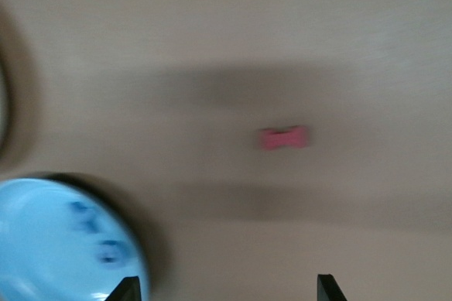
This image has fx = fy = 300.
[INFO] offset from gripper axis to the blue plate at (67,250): 7 in to the left; 2 in down.
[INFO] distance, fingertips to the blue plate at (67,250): 10 in.
